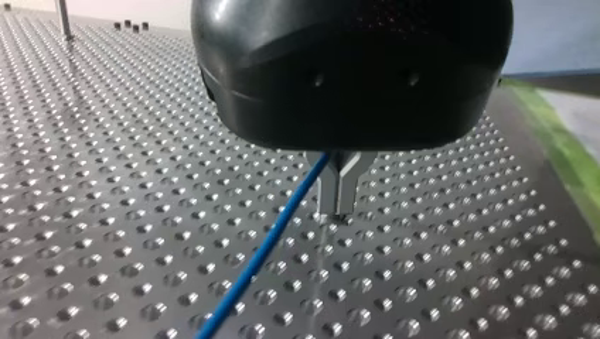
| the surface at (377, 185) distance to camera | 28.3 cm |
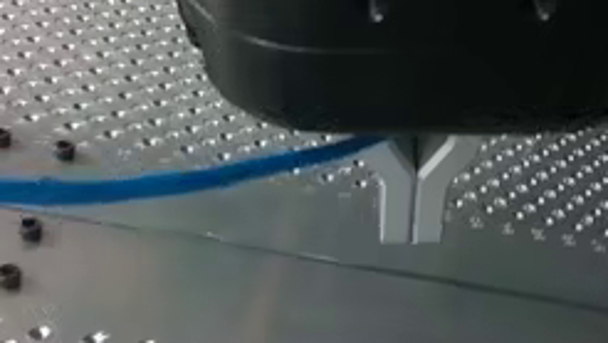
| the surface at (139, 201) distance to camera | 37.3 cm |
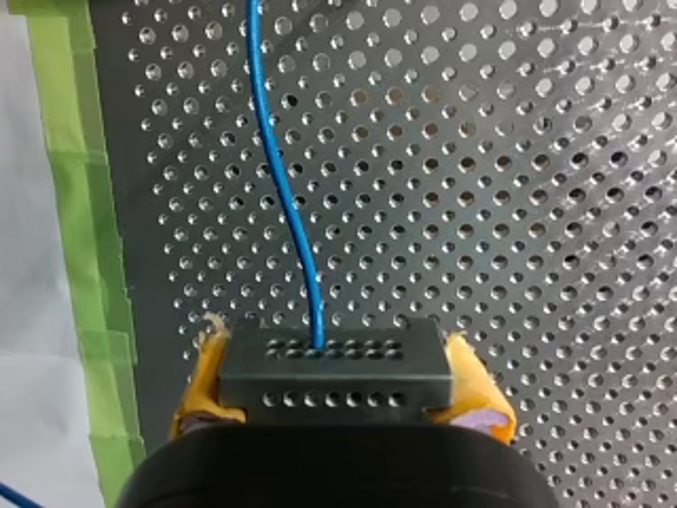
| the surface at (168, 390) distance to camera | 45.7 cm |
